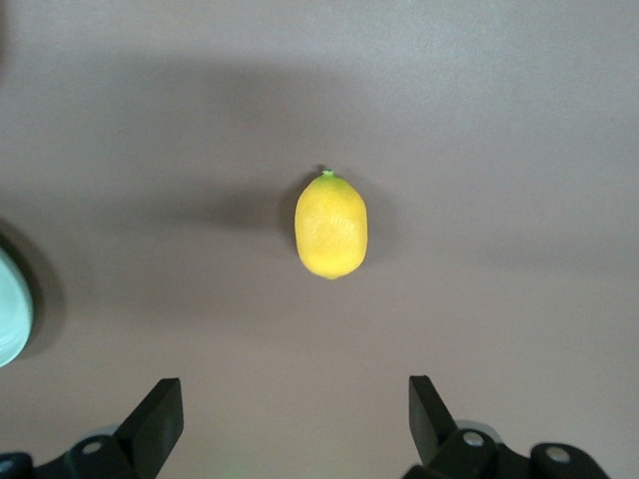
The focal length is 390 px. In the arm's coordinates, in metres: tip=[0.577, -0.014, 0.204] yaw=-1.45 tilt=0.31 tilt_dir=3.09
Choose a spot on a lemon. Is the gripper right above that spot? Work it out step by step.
Lemon: at (329, 225)
Where the gripper would land: (315, 240)
Gap right in the image: about 0.011 m
Gap up in the image: about 0.013 m
Image right, in the arm's axes = (cos(yaw), sin(yaw)) = (cos(-1.45), sin(-1.45)) = (0.121, -0.993)
Image up, in the arm's axes = (-sin(yaw), cos(yaw)) = (0.993, 0.121)
Move = gap right * image right + gap up * image up = 0.011 * (0.121, -0.993) + 0.013 * (0.993, 0.121) = (0.014, -0.009) m
Target = tip + move = (0.577, -0.014) + (0.014, -0.009) = (0.591, -0.023) m
Length of the move = sqrt(0.014^2 + (-0.009)^2) = 0.017 m
Lined up (within 0.02 m)? 0.017 < 0.02, so yes
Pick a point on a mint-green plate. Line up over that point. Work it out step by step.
Mint-green plate: at (12, 308)
Where the gripper would land: (315, 240)
Gap right in the image: about -0.316 m
Gap up in the image: about -0.100 m
Image right, in the arm's axes = (cos(yaw), sin(yaw)) = (cos(-1.45), sin(-1.45)) = (0.121, -0.993)
Image up, in the arm's axes = (-sin(yaw), cos(yaw)) = (0.993, 0.121)
Move = gap right * image right + gap up * image up = -0.316 * (0.121, -0.993) + (-0.100) * (0.993, 0.121) = (-0.138, 0.302) m
Target = tip + move = (0.577, -0.014) + (-0.138, 0.302) = (0.439, 0.288) m
Length of the move = sqrt((-0.138)^2 + 0.302^2) = 0.332 m
Lined up to begin with (within 0.02 m)? 0.332 >= 0.02, so no
